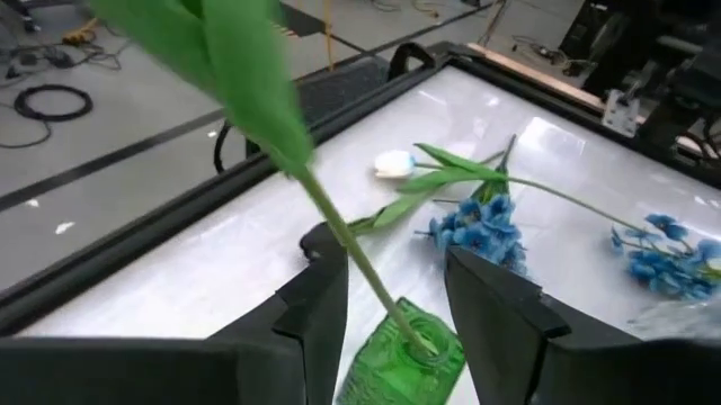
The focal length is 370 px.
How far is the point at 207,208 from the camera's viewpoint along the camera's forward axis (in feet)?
1.089

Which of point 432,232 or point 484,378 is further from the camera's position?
point 432,232

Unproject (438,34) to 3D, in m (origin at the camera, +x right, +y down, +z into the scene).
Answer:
(0.714, -1.628, 3.437)

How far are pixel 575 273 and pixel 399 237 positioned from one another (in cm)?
18.5

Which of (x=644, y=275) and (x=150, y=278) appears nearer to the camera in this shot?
(x=150, y=278)

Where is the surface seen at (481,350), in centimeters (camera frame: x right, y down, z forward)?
(2.7, 3.3, 8.2)

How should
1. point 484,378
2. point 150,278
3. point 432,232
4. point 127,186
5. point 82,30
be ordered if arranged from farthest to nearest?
point 82,30 → point 127,186 → point 432,232 → point 150,278 → point 484,378

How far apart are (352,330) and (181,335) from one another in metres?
0.123

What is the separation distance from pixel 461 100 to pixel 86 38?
2575 mm

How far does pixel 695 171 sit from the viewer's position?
56.4 centimetres

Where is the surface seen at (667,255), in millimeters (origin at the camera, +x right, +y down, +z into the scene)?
(314, 51, 372)

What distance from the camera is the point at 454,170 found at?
16.27 inches

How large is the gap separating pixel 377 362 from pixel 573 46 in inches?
164.72

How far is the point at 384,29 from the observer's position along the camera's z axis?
326.9 centimetres

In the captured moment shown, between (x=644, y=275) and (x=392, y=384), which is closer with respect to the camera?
(x=392, y=384)

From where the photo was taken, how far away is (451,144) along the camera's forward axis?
49.9cm

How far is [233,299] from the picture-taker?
283mm

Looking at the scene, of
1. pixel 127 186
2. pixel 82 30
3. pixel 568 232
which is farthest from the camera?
pixel 82 30

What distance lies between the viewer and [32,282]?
250 millimetres

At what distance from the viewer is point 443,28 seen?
3.569 metres

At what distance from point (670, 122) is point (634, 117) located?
0.263ft

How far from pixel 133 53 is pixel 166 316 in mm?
2465

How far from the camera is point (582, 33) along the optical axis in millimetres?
3393
